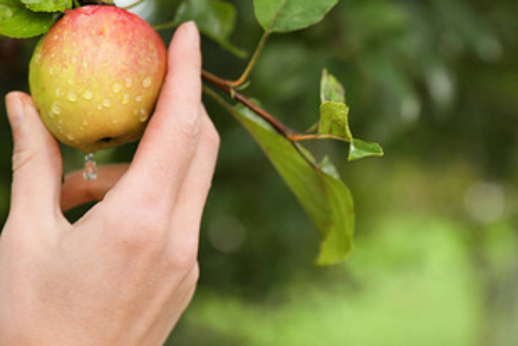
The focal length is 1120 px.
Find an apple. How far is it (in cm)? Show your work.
Position in the image: (98, 78)
Opposite edges: (69, 145), (124, 10)
Span in pixels = sqrt((124 - 69)**2 + (145 - 10)**2) = 146 px
Physical span ~ 6.1 cm
Depth = focal length * physical span / span in pixels = 1120 * 6.1 / 146 = 46.8 cm
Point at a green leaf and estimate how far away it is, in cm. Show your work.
Position in the image: (307, 187)
Opposite edges: (208, 91), (352, 247)
Span in pixels = sqrt((352 - 208)**2 + (247 - 91)**2) = 212 px
Physical span ~ 10.0 cm
Depth = focal length * physical span / span in pixels = 1120 * 10.0 / 212 = 52.8 cm
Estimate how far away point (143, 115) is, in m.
0.49
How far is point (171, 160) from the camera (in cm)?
46.9
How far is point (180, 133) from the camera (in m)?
0.47
